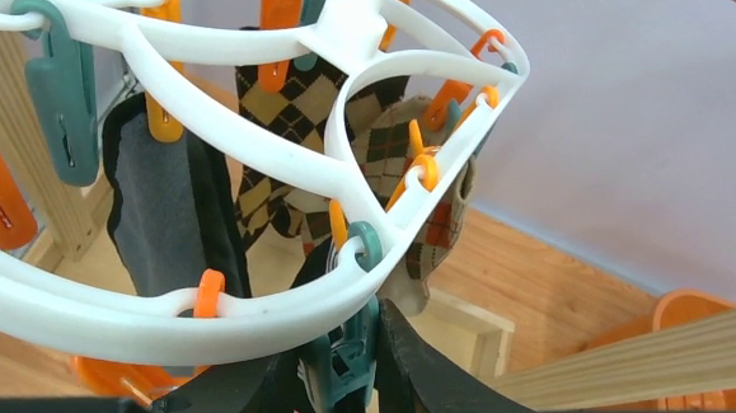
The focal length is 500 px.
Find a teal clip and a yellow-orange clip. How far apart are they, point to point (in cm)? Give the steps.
Teal clip: pixel (59, 76), depth ≈ 14.2 cm
Yellow-orange clip: pixel (165, 128), depth ≈ 21.7 cm
Difference in the image plane ≈ 0.5 cm
Depth difference = 21.7 − 14.2 = 7.5 cm
Total distance = √(difference in the image plane² + depth difference²) = √(0.5² + 7.5²) = 7.5 cm
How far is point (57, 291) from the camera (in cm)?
8.4
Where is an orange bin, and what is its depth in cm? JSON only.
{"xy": [680, 306], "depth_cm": 60.6}
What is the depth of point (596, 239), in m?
0.778
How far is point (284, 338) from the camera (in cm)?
10.1
